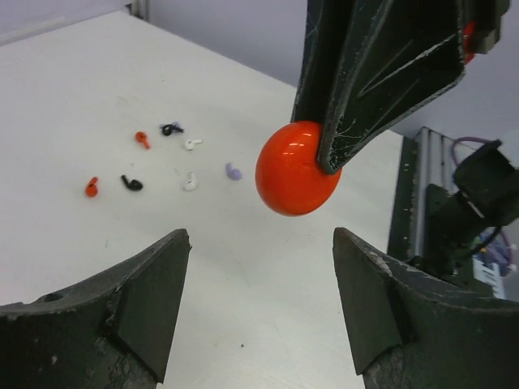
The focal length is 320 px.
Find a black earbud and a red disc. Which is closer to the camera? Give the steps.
Black earbud: at (134, 185), depth ≈ 39.3 cm
Red disc: at (293, 185), depth ≈ 14.8 cm
Comparison: 14.8 < 39.3
Closer: red disc
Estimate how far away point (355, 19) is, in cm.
12.6
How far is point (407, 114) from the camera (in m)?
0.15
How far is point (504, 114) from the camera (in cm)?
63.5
